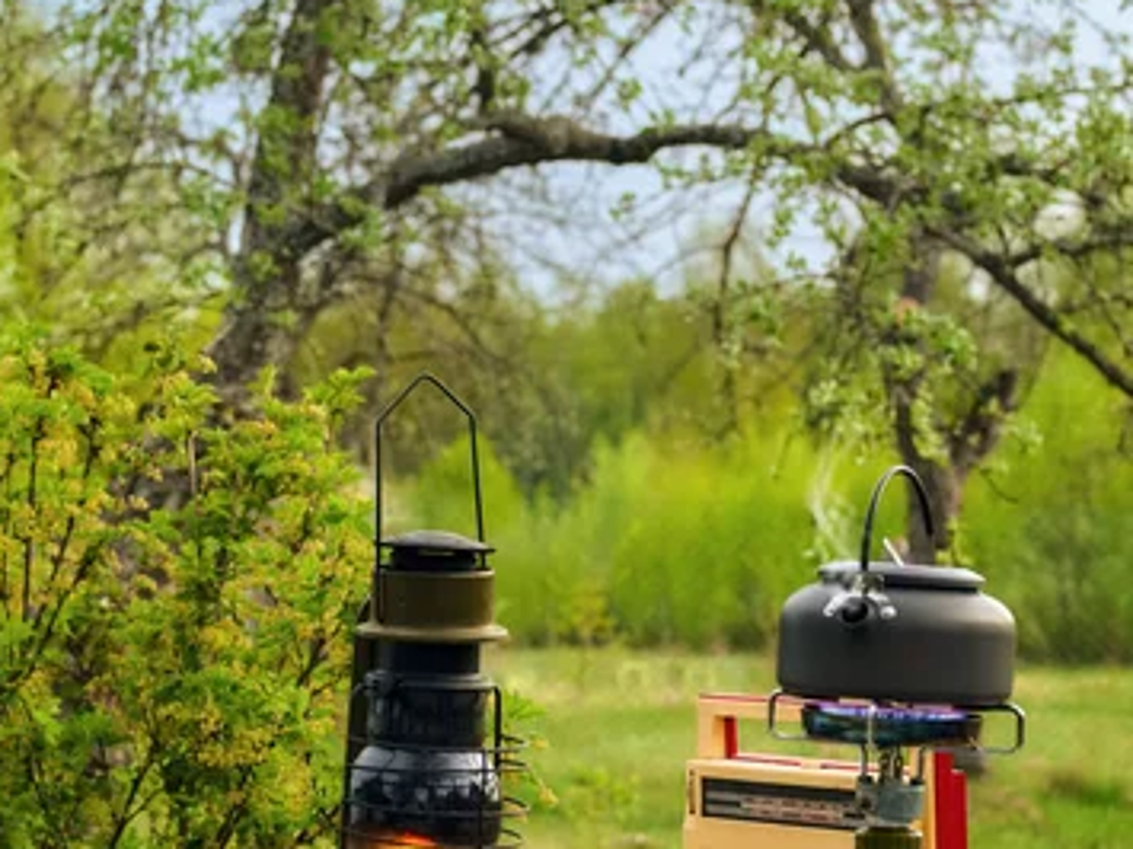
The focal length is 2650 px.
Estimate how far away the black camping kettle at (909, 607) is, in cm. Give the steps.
Endpoints: (897, 465), (897, 705)
Real size: about 25.5 cm
Apparent size = 705 - 465 = 240 px
Distance from the camera = focal length * real size / apparent size = 2650 * 25.5 / 240 = 281.6 cm
